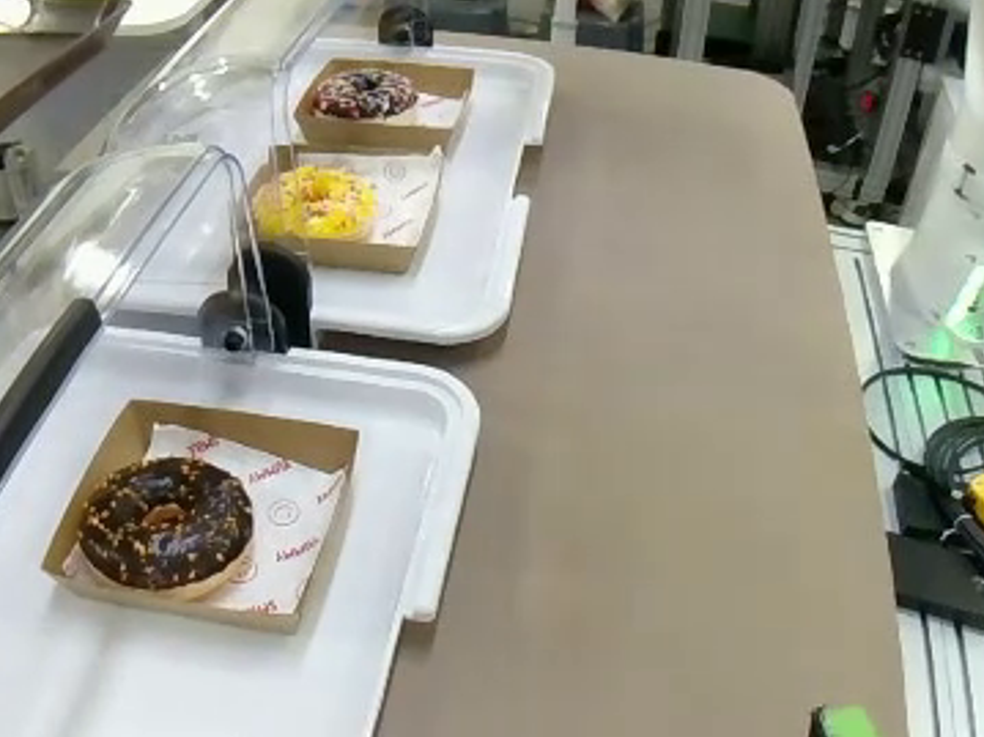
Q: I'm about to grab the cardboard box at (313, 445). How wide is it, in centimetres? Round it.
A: 15 centimetres
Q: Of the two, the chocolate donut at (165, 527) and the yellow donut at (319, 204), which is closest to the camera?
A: the chocolate donut
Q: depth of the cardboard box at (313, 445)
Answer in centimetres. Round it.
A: 56 centimetres
